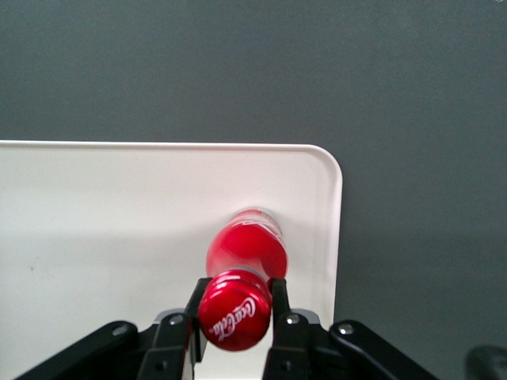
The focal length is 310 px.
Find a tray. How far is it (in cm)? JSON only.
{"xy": [109, 225], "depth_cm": 30.4}
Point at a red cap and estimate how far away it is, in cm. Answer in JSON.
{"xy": [234, 308], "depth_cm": 12.2}
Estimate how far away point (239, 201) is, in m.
0.300
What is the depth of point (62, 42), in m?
0.274
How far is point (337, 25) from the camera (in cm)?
27.3
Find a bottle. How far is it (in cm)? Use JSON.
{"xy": [247, 253], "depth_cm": 17.3}
